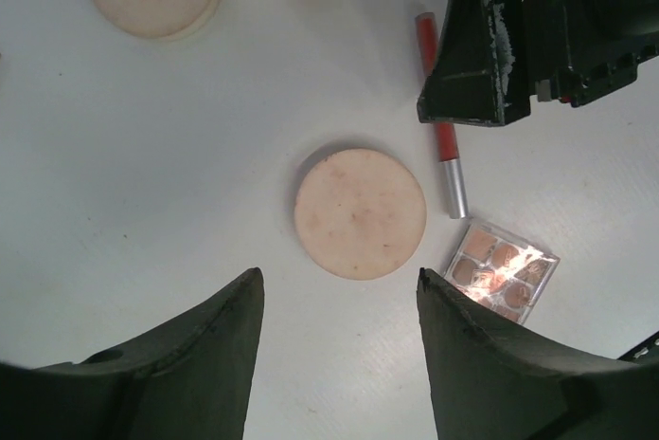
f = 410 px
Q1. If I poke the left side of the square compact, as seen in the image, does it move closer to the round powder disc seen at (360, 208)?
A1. no

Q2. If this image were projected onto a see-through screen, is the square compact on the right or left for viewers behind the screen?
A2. left

